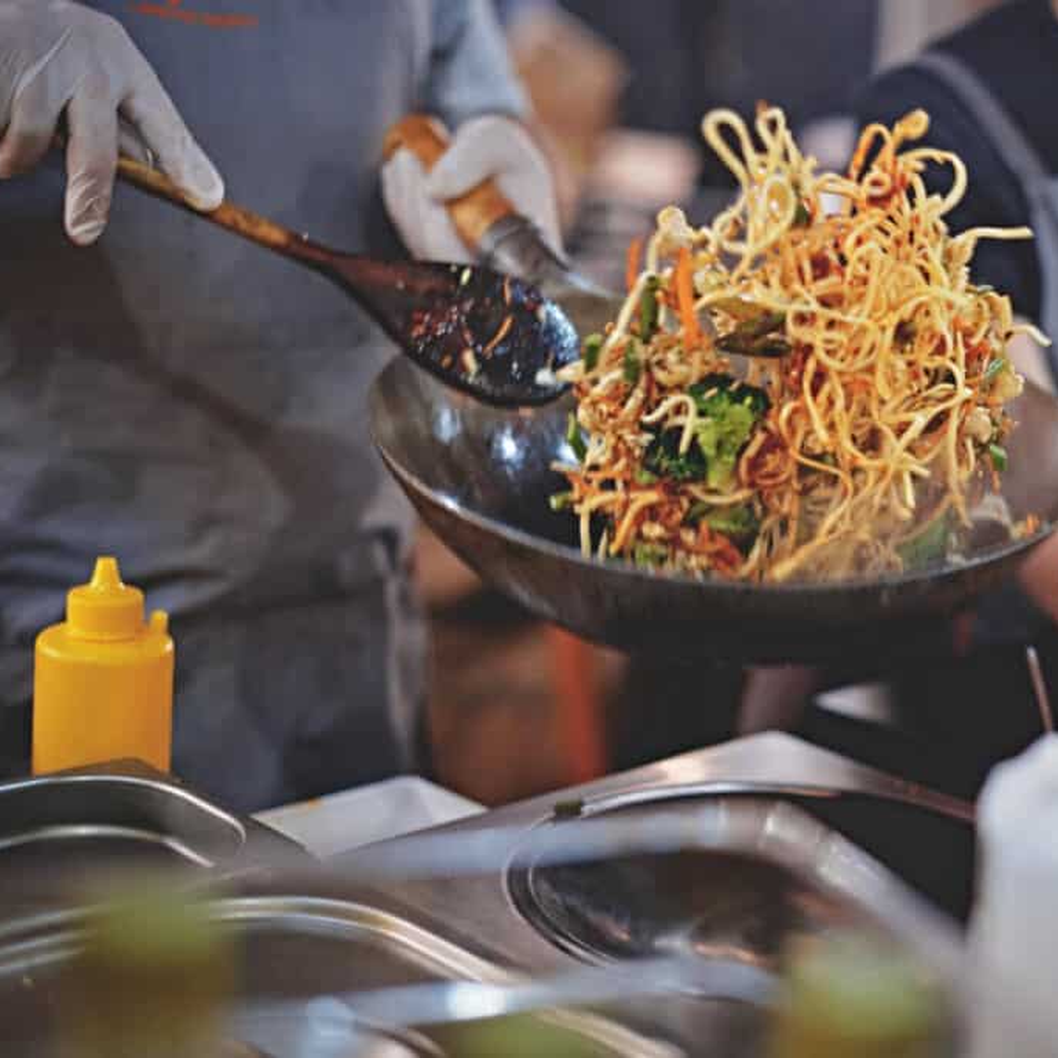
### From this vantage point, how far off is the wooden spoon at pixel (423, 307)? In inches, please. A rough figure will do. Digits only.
56

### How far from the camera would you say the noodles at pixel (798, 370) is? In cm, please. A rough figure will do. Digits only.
136

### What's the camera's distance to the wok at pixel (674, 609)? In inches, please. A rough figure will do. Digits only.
49

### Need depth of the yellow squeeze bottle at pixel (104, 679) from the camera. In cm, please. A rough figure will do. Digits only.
136

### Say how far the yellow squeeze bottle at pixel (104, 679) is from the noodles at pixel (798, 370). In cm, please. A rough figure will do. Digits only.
37

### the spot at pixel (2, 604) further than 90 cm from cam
yes

